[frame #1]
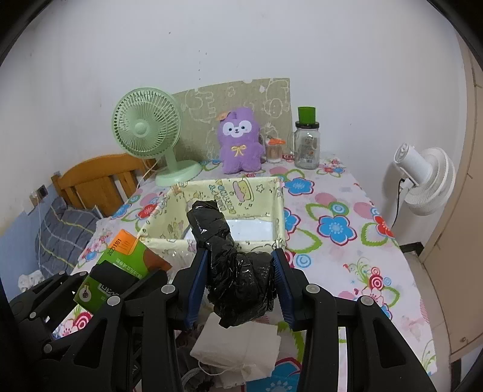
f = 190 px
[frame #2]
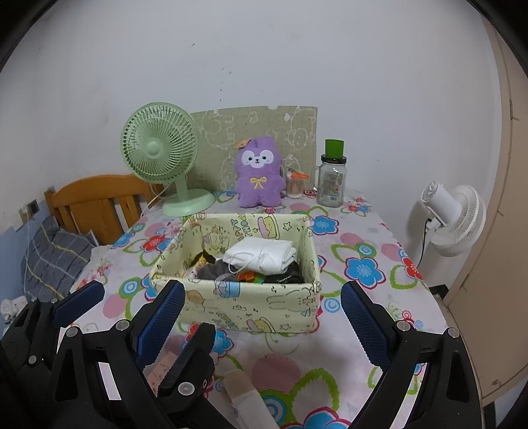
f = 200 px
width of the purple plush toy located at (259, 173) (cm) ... 12
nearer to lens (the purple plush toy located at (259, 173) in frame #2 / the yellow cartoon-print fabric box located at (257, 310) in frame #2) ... yellow cartoon-print fabric box
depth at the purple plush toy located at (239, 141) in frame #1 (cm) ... 53
